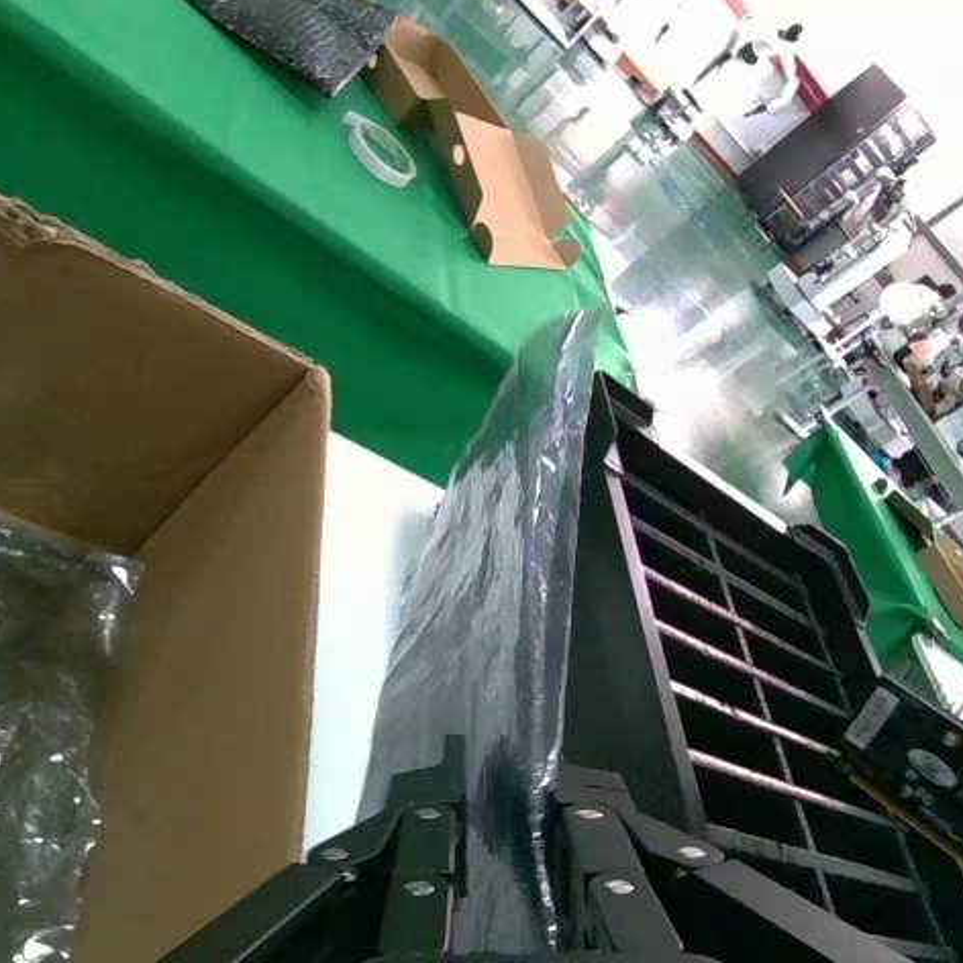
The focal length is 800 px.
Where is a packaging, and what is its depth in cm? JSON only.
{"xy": [21, 370], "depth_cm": 29.4}
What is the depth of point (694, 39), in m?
7.342
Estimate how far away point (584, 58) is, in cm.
712.6
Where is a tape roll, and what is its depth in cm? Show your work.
Pixel: (374, 145)
Endpoints: (344, 116), (409, 181)
Size in pixels = √((409 − 344)² + (181 − 116)²) = 92 px
Actual size ≈ 10.1 cm
Distance from the camera = focal length × actual size ÷ size in pixels = 800 × 10.1 ÷ 92 = 87.8 cm
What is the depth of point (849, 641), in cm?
64.0
